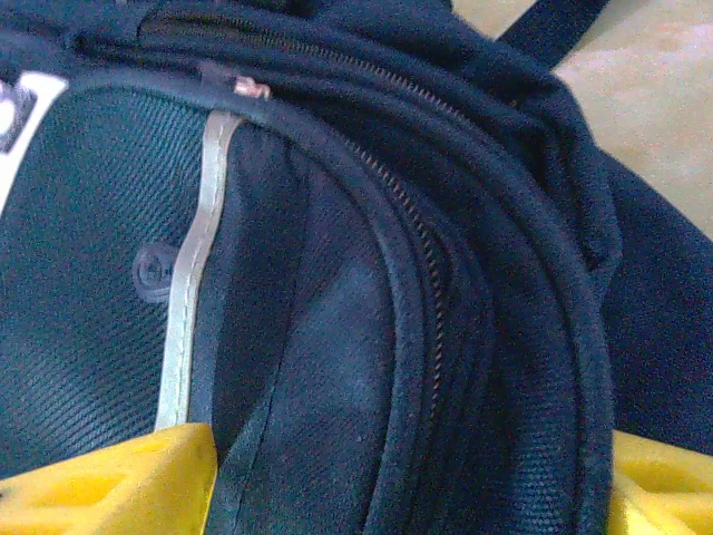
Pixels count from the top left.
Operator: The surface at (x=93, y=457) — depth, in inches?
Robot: Around 2.9 inches
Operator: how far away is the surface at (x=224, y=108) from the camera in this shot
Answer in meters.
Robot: Around 0.093 meters
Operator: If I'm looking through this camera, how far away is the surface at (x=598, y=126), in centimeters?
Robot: Around 14.4 centimeters
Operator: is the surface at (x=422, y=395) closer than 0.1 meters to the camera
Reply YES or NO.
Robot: YES
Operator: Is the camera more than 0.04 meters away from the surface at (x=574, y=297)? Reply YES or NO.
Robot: YES
